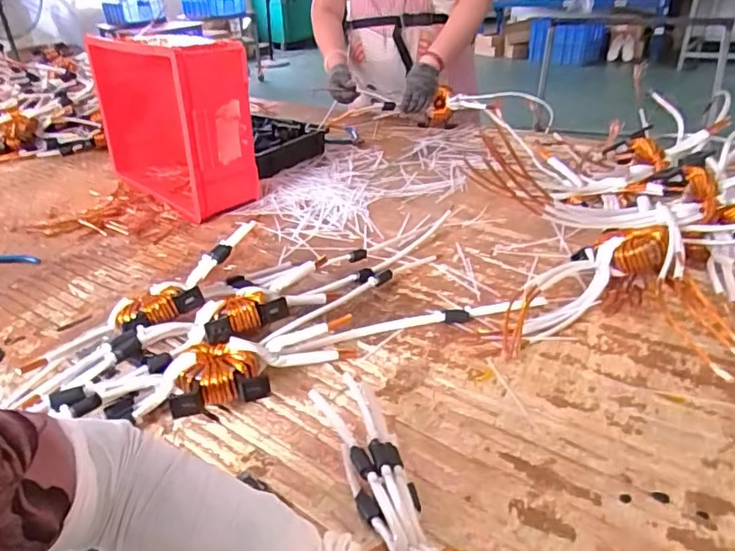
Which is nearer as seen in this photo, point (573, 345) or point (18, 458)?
point (18, 458)

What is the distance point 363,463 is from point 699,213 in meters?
0.577

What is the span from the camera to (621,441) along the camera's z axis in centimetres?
54.3

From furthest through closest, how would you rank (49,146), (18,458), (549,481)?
(49,146)
(549,481)
(18,458)

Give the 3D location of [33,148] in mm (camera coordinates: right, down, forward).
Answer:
(-850, -324, 1327)

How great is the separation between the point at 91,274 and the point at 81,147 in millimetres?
696

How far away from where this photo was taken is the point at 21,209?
1.058 meters

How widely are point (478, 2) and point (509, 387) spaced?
1.067 metres

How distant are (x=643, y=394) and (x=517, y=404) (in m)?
0.134

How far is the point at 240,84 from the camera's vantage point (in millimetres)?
925

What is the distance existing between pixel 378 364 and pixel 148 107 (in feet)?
2.546

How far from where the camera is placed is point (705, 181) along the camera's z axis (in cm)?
75.6

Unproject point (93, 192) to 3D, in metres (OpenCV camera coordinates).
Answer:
(-0.577, -0.174, 1.108)

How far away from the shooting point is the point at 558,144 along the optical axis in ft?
4.125

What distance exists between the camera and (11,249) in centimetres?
90.6

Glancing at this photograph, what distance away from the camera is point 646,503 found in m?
0.482

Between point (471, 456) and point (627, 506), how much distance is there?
0.134m

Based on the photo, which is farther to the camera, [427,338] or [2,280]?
[2,280]

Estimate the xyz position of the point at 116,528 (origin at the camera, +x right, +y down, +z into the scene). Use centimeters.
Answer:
(-15.3, 15.4, 32.1)

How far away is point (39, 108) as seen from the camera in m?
1.312

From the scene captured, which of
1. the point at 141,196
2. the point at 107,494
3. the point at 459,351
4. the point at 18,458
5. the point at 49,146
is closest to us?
the point at 18,458

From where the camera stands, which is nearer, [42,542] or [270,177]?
[42,542]

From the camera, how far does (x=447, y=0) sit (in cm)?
140.3
